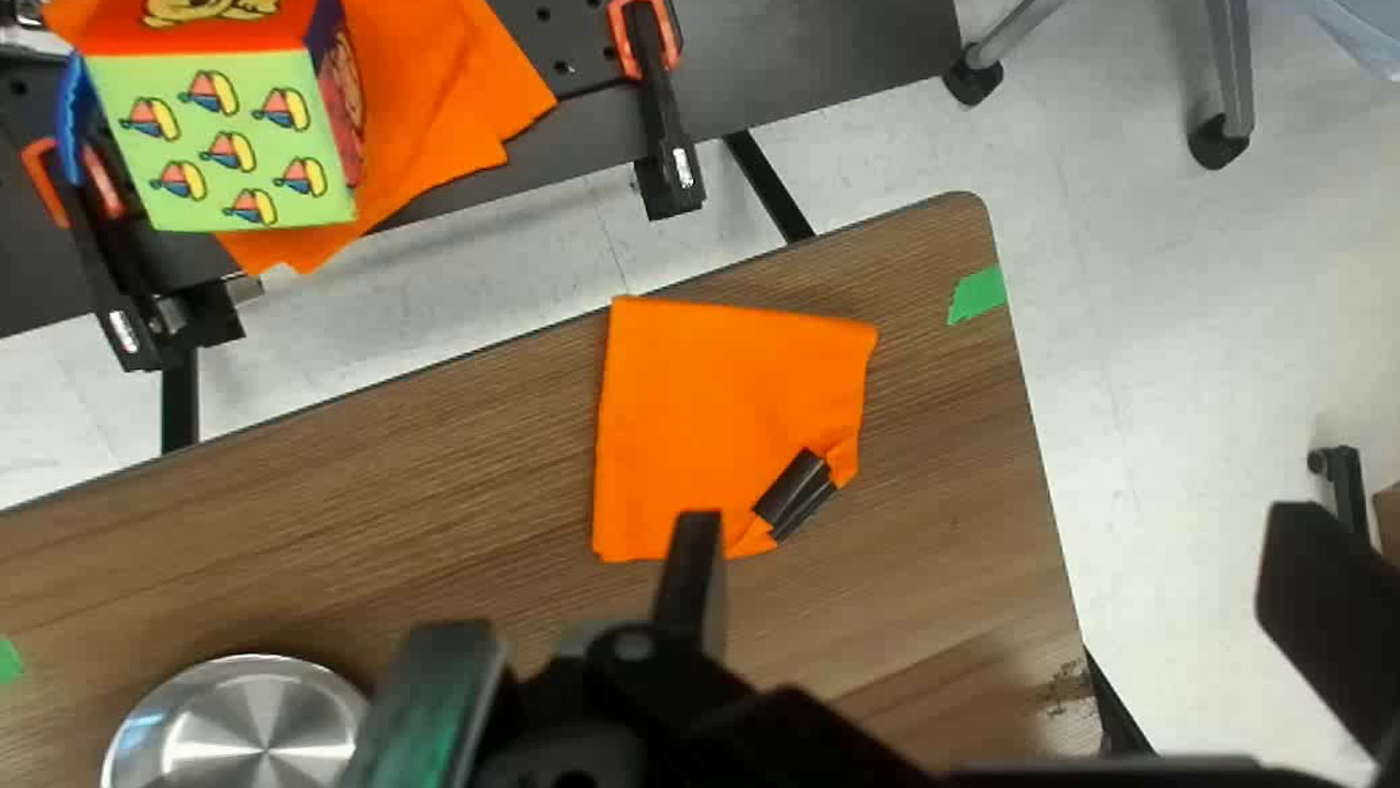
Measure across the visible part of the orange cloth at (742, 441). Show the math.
Physical size ≈ 15.4 cm
Endpoints: (597, 426), (856, 453)
Size in pixels = √((856 − 597)² + (453 − 426)²) = 260 px
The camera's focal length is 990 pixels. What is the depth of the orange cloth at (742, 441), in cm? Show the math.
Depth = focal length × physical size / size in pixels = 990 × 15.4 / 260 = 58.6 cm
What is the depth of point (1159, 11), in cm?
131.4
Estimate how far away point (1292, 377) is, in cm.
153.1
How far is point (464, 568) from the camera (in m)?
0.558
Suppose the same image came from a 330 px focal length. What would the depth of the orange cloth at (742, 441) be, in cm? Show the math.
Depth = focal length × physical size / size in pixels = 330 × 15.4 / 260 = 19.5 cm
